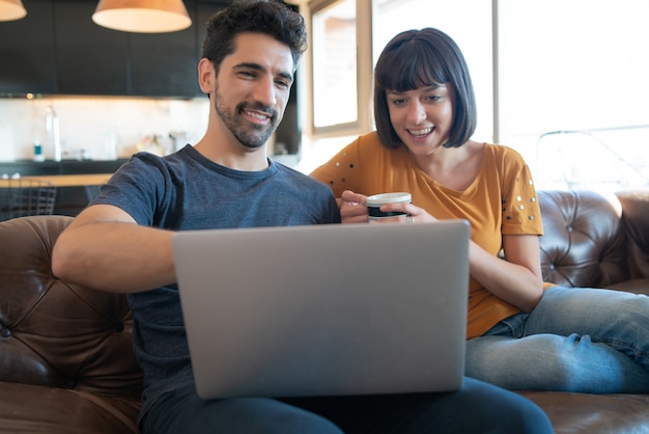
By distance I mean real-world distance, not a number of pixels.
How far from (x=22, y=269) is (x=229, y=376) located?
33.2 inches

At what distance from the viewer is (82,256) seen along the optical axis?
0.93 meters

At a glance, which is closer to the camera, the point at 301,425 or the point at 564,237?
the point at 301,425

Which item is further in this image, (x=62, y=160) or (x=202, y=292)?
(x=62, y=160)

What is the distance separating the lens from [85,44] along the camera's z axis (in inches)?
209

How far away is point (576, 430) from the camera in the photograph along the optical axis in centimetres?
110

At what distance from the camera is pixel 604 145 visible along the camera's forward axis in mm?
3236

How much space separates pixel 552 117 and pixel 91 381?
3.16 m

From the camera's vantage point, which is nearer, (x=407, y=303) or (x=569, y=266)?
(x=407, y=303)

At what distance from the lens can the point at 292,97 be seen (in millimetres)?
6199

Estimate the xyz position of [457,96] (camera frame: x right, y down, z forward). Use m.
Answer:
(0.36, -0.33, 1.53)

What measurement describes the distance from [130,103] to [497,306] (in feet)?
16.9

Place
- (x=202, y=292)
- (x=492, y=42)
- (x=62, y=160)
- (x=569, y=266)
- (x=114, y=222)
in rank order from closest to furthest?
(x=202, y=292)
(x=114, y=222)
(x=569, y=266)
(x=492, y=42)
(x=62, y=160)

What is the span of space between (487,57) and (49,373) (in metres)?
3.35

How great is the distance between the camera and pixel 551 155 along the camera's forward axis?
3.46 metres

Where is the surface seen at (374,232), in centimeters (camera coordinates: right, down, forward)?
(6, 2, 70)

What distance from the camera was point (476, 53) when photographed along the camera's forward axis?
391 cm

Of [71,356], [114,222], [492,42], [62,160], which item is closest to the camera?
[114,222]

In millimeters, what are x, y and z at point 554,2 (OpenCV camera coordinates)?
(1419, -1322, 3486)

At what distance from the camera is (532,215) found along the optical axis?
4.91ft

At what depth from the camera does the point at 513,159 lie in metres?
1.55

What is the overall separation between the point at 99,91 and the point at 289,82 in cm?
453

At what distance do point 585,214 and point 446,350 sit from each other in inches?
65.1
